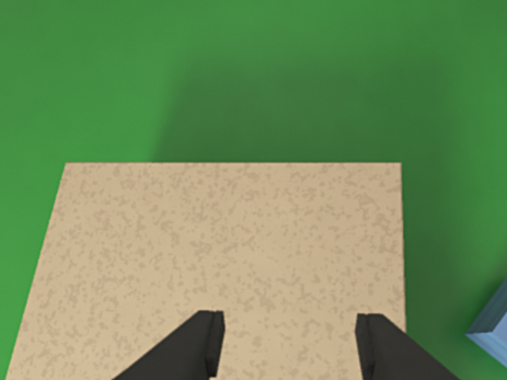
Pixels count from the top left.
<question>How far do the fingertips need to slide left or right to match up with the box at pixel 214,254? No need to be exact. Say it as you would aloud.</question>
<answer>Thirty-nine millimetres to the left.</answer>
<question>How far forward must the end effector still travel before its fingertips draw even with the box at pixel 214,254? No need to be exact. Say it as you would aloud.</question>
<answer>Seventy-eight millimetres.</answer>
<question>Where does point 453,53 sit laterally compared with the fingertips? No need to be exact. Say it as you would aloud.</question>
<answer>One hundred thirty millimetres to the right.</answer>
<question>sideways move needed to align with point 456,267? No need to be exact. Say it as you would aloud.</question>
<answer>One hundred eleven millimetres to the right.</answer>
